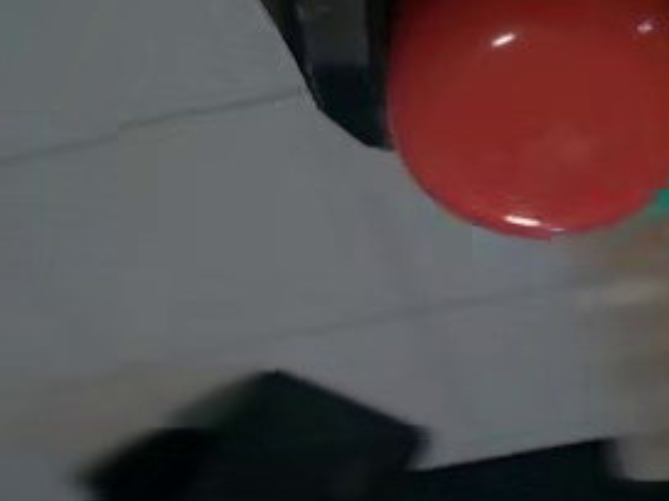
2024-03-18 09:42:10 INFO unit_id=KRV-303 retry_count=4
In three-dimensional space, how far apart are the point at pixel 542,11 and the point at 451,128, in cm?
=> approx. 1.1 cm
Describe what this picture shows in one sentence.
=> A blurry view of a grey surface with faint lines shows a glossy red rounded object at the upper right and dark gripper-like shapes at the top and bottom.
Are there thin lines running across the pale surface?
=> Yes, there are.
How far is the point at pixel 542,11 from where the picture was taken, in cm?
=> approx. 7.1 cm
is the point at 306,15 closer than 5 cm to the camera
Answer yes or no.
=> no
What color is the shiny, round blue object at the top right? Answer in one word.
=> Red
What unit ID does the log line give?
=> KRV-303
